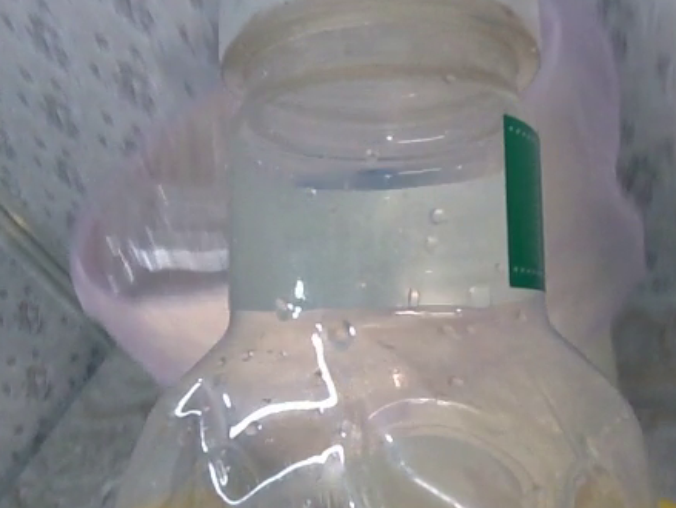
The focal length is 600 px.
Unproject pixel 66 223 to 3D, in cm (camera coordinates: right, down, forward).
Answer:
(-33.7, -3.6, 77.6)

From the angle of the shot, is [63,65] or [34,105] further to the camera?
[34,105]

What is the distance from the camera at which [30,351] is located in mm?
803

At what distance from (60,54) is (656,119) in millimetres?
518

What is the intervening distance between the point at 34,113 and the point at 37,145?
4.9 centimetres

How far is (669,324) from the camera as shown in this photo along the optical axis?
464mm

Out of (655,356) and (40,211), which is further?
(40,211)

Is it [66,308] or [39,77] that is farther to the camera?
[66,308]

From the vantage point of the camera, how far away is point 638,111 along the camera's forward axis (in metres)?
0.42

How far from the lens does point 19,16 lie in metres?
0.57

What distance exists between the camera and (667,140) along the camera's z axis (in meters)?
0.43

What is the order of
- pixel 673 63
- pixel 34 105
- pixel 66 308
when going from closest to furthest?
pixel 673 63
pixel 34 105
pixel 66 308

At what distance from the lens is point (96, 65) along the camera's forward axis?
57.6cm

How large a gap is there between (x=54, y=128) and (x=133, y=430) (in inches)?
13.31

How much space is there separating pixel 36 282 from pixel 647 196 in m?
0.74

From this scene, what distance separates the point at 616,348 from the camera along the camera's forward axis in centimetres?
47.0

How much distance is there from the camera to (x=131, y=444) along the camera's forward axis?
26.22 inches

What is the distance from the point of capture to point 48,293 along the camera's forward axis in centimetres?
83.5

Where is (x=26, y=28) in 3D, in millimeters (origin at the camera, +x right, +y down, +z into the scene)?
(-282, -204, 575)

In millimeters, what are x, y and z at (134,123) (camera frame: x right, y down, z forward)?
(-199, -127, 612)

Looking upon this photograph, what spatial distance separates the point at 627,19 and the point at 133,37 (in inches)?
15.63

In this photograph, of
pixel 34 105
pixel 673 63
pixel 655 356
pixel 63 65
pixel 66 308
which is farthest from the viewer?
pixel 66 308

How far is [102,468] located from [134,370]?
147 mm
